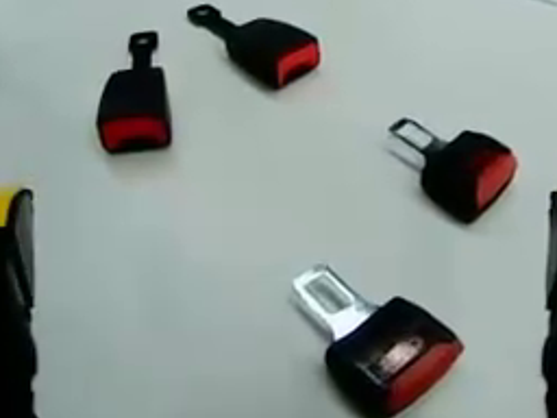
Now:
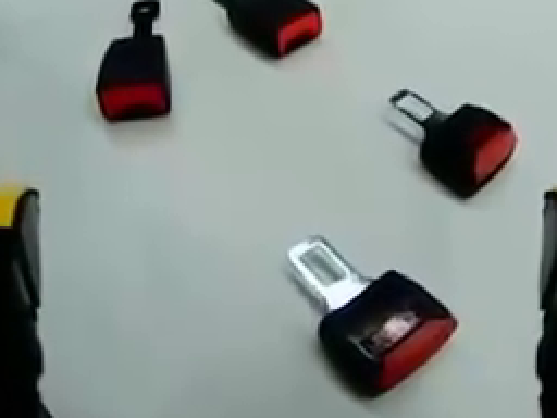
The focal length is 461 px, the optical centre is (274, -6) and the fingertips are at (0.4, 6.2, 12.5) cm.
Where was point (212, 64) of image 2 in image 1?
[211, 95]
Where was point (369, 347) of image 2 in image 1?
[377, 372]
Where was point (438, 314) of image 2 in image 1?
[444, 338]
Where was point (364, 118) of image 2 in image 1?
[364, 147]
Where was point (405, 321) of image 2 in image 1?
[412, 345]
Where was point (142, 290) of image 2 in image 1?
[145, 320]
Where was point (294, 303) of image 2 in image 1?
[300, 331]
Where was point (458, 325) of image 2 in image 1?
[463, 349]
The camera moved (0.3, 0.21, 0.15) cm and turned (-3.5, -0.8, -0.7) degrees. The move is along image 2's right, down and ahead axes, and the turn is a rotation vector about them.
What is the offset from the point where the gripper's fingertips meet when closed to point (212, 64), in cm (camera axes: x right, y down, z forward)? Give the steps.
Match in image 1: (211, 95)
Lens distortion: small
With the camera's turn undone = (211, 95) rotated by (3.5, 0.8, 0.7) degrees = (217, 65)
Shift in x = 217 - 212 = 5 px, too small to triangulate
Estimated depth ~ 35.1 cm
Right of the camera = (x - centre x) * depth / focal length = (212 - 274) * 35.1 / 461 = -4.7 cm
Down from the camera = (y - centre y) * depth / focal length = (64 - (-6)) * 35.1 / 461 = 5.3 cm
Offset = (right, down, depth) - fingertips = (-4.7, 5.3, 35.1) - (0.4, 6.2, 12.5) = (-5.1, -0.9, 22.6) cm
Would the fingertips close on that exact spot? no
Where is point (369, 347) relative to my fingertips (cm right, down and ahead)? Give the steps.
Match in image 1: (377, 372)
Lens distortion: too large to triangulate
Estimated depth ~ 14.3 cm
Right of the camera ~ 3.8 cm
Down from the camera ~ 14.3 cm
Offset = (right, down, depth) - fingertips = (3.8, 14.3, 14.3) - (0.4, 6.2, 12.5) = (3.4, 8.1, 1.8) cm
Would the fingertips close on that exact spot? no
